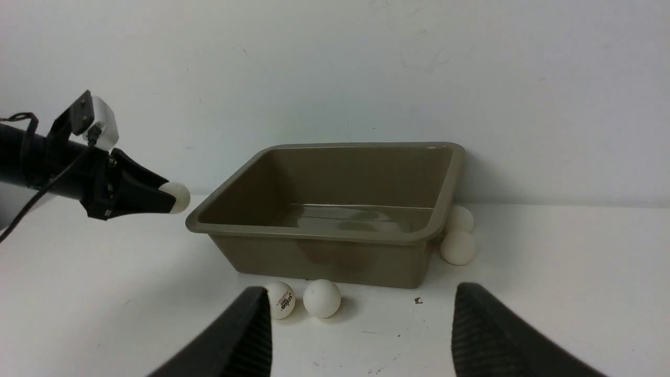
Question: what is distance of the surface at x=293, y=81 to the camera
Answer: 66.8 centimeters

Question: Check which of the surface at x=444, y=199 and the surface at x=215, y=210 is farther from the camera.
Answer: the surface at x=215, y=210

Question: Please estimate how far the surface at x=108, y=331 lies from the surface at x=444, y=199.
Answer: 42.5 centimeters

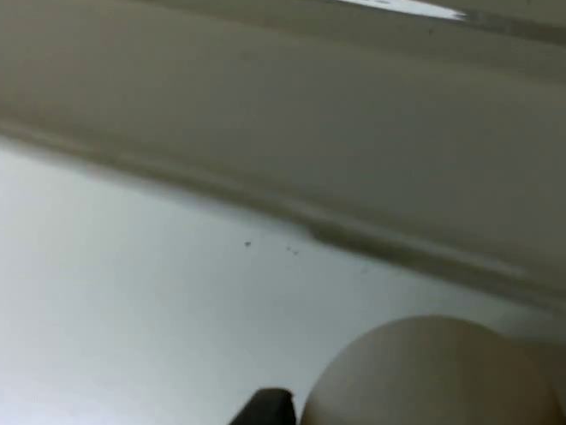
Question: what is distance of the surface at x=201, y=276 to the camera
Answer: 16.2 centimeters

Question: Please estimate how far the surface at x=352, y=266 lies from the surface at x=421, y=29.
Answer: 5.0 centimeters

